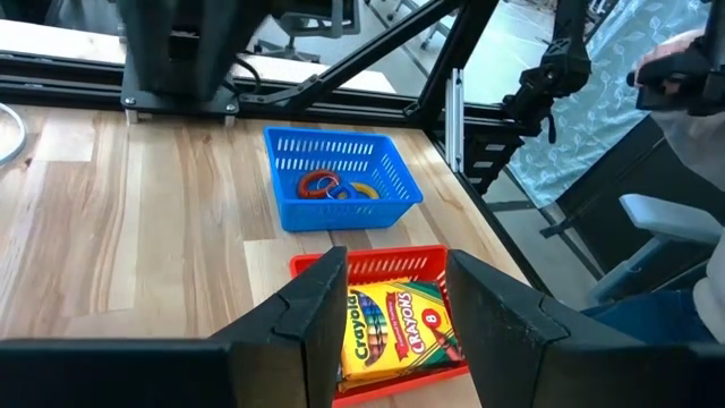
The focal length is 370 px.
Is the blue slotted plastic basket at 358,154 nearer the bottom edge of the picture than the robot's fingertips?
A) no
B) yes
A

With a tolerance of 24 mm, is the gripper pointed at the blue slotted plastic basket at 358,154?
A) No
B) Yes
A

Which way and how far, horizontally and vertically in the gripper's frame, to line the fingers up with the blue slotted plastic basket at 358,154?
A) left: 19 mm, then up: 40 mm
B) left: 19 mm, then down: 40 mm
B

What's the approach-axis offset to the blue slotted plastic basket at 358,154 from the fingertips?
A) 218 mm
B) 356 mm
B

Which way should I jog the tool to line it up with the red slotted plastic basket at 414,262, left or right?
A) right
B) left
A

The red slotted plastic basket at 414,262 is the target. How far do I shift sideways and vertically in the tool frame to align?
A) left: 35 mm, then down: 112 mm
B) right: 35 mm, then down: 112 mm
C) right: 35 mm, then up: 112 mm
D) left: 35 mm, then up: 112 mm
B

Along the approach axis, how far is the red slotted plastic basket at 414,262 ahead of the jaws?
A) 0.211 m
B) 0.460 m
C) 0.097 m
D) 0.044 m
A

